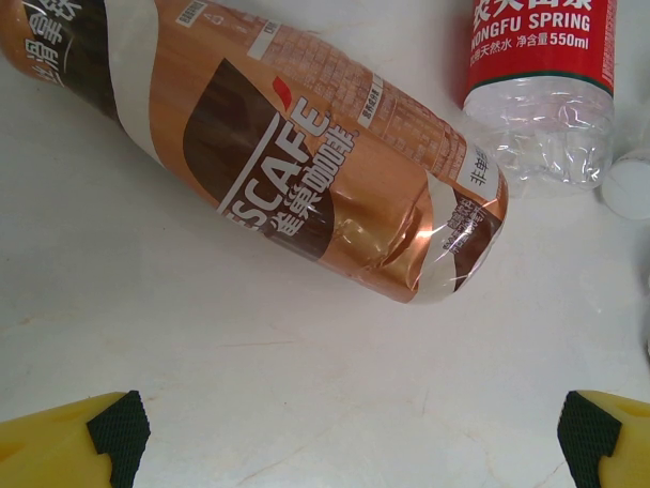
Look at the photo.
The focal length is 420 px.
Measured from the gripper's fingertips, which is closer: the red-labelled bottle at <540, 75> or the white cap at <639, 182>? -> The red-labelled bottle
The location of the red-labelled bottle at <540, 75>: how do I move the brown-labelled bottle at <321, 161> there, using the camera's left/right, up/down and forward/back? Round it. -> Right: 8 centimeters, up: 5 centimeters and forward: 6 centimeters
